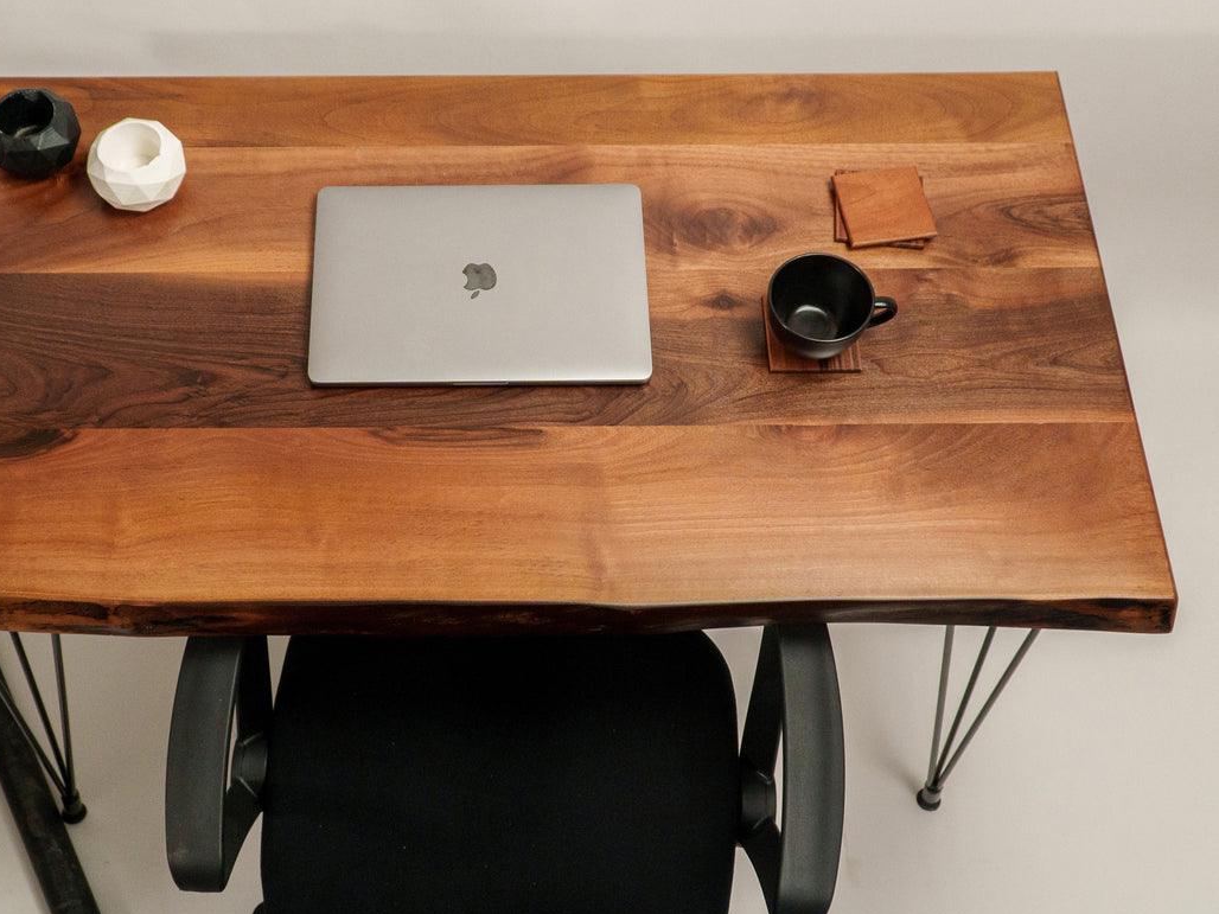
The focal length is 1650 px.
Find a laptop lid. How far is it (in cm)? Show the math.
Pixel: (479, 285)
Edges: (316, 287), (646, 285)
Size in pixels = √((646 − 316)² + (287 − 285)²) = 330 px
Real size ≈ 30.7 cm
Distance from the camera = focal length × real size / size in pixels = 1650 × 30.7 / 330 = 153.5 cm
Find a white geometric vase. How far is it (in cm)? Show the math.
Pixel: (135, 164)
Edges: (89, 165), (183, 163)
Size in pixels = √((183 − 89)² + (165 − 163)²) = 94 px
Real size ≈ 8.9 cm
Distance from the camera = focal length × real size / size in pixels = 1650 × 8.9 / 94 = 156.2 cm
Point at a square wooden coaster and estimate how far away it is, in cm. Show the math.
Pixel: (882, 206)
Edges: (835, 197), (933, 217)
Size in pixels = √((933 − 835)² + (217 − 197)²) = 100 px
Real size ≈ 9.5 cm
Distance from the camera = focal length × real size / size in pixels = 1650 × 9.5 / 100 = 156.8 cm
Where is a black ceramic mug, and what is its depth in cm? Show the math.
Pixel: (823, 305)
Edges: (764, 300), (898, 310)
Size in pixels = √((898 − 764)² + (310 − 300)²) = 134 px
Real size ≈ 12.4 cm
Distance from the camera = focal length × real size / size in pixels = 1650 × 12.4 / 134 = 152.7 cm
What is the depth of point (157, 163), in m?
1.547
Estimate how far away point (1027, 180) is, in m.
1.591
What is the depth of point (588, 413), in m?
1.489
